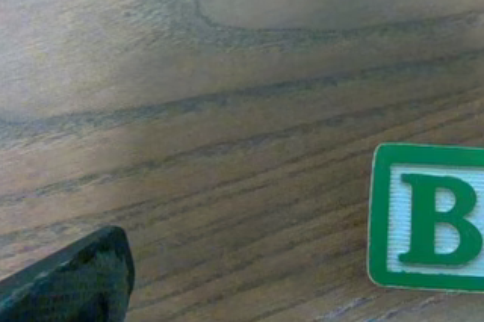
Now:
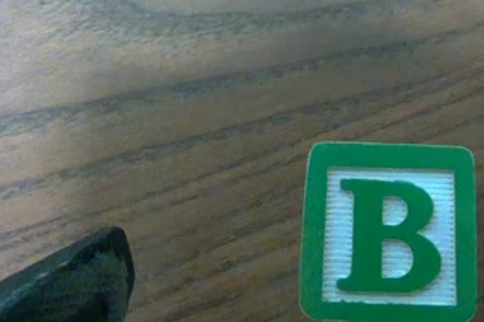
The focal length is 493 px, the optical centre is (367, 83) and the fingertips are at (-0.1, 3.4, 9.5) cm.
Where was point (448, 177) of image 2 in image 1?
out of view
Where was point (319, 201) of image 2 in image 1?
[384, 191]
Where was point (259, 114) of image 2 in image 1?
[317, 117]
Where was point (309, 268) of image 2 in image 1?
[376, 244]
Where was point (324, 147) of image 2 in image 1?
[386, 147]
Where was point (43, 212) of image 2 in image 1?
[133, 196]
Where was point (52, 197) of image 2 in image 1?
[140, 183]
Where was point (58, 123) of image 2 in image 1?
[144, 120]
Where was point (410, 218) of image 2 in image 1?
[457, 206]
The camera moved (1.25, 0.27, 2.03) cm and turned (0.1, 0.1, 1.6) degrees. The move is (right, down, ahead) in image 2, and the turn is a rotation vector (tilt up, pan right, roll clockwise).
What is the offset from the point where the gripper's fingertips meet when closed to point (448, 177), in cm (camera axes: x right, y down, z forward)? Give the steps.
Match in image 1: out of view, so can't triangulate
Depth ≈ 8.7 cm
Right of the camera = (x − centre x) × depth ÷ focal length = (448 − 367) × 8.7 ÷ 493 = 1.4 cm
Down from the camera = (y − centre y) × depth ÷ focal length = (177 − 83) × 8.7 ÷ 493 = 1.7 cm
From the fingertips = (right, down, depth) − fingertips = (1.4, 1.7, 8.7) − (-0.1, 3.4, 9.5) = (1.5, -1.7, -0.8) cm
Between the fingers? no
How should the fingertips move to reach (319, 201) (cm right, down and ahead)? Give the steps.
Match in image 1: (384, 191)
Lens distortion: small
Corrected for the turn = (384, 191) rotated by (-0.1, -0.1, -1.6) degrees = (386, 191)
Shift in x = 386 − 319 = 67 px
Pixels from centre = 386 − 367 = 19 px
Depth = (focal length × move right − pixels from centre × move ahead) ÷ shift = (493 × 1.25 − 19 × 2.03) ÷ 67 = (616.25 − 38.57) ÷ 67 = 577.68 ÷ 67 = 8.6 cm
Right of the camera = (x − centre x) × depth ÷ focal length = (319 − 367) × 8.6 ÷ 493 = -0.8 cm
Down from the camera = (y − centre y) × depth ÷ focal length = (201 − 83) × 8.6 ÷ 493 = 2.1 cm
From the fingertips = (right, down, depth) − fingertips = (-0.8, 2.1, 8.6) − (-0.1, 3.4, 9.5) = (-0.7, -1.3, -0.9) cm
Between the fingers? maybe
